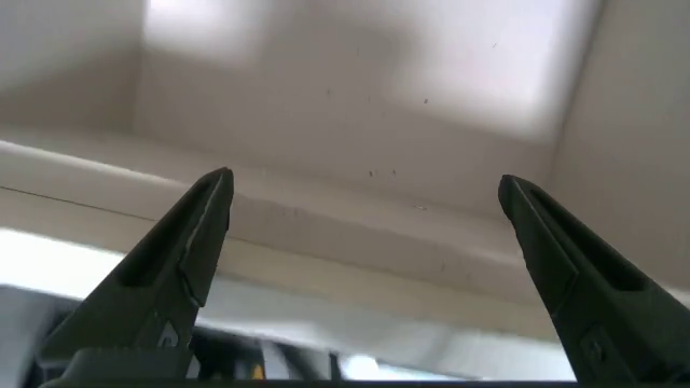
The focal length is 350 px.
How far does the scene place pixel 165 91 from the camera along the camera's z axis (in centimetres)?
26.7

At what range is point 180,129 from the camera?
0.891ft

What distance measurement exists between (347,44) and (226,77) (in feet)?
0.306

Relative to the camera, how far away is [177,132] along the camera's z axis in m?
0.272

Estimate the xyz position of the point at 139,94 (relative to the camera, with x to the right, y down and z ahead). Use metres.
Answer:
(-0.154, -0.074, 0.266)

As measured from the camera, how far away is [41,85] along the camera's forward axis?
0.624 feet

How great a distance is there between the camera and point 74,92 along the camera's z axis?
0.212m

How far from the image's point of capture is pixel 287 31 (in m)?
0.259

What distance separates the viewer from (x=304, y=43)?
10.27 inches

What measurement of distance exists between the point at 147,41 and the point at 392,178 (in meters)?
0.211

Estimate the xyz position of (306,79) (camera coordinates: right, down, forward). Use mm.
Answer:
(-28, -85, 266)

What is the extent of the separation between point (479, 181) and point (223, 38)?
224 millimetres

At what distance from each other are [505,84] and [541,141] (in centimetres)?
5.4

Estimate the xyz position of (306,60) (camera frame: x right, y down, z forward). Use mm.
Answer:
(-27, -98, 264)

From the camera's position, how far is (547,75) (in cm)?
26.6

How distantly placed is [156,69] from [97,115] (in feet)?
0.186

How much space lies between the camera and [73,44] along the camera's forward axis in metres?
0.205

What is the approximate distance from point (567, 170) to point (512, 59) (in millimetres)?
92
